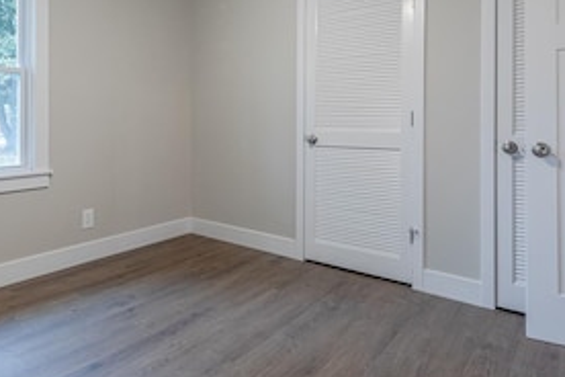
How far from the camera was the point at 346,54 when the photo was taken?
10.8 ft

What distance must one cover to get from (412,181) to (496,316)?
867mm

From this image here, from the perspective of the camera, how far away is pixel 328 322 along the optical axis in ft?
8.88

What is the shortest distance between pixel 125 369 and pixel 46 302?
936 millimetres

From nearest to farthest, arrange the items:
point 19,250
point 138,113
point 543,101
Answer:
point 543,101, point 19,250, point 138,113

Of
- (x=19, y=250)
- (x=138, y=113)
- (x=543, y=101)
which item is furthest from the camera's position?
(x=138, y=113)

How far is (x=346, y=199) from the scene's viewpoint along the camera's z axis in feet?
11.4

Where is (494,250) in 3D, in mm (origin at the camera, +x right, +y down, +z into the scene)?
(1180, 311, 2936)

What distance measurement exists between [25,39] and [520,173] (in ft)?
10.6

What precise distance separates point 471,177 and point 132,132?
2511 millimetres

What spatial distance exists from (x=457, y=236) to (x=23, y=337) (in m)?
2.54

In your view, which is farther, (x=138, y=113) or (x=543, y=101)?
(x=138, y=113)

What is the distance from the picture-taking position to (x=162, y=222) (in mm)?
4049

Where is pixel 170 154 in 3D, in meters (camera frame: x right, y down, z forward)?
(-1.06, -0.34, 4.04)

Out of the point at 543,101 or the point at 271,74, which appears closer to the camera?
the point at 543,101

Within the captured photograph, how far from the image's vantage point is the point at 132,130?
3.62m

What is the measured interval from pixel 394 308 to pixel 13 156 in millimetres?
2642

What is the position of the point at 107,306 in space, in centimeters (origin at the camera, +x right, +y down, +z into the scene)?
(-106, 67, 268)

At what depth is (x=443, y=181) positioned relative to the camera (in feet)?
10.0

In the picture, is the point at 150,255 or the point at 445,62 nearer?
the point at 445,62

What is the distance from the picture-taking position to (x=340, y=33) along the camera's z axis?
10.7 feet

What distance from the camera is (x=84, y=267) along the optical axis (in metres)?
3.29

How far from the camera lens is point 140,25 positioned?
3521 mm
